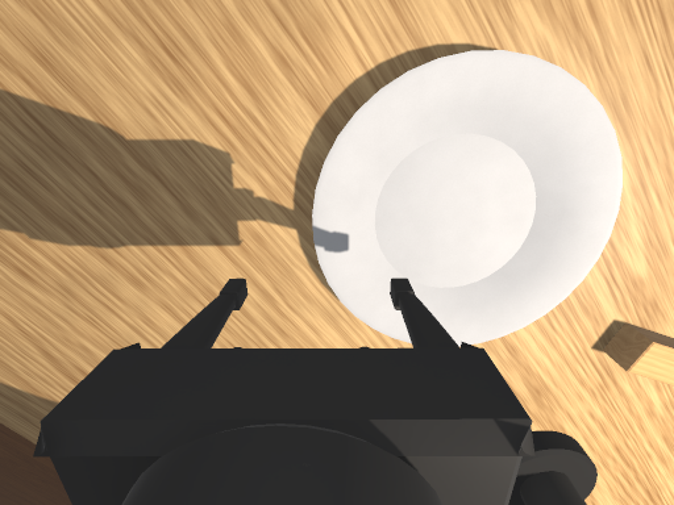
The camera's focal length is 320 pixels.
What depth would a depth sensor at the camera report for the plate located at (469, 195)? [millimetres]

196

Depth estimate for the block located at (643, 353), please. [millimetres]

217

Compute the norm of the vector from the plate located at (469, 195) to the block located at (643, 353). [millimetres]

165

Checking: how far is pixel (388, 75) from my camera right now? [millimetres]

175

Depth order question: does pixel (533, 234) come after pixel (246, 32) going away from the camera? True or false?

true

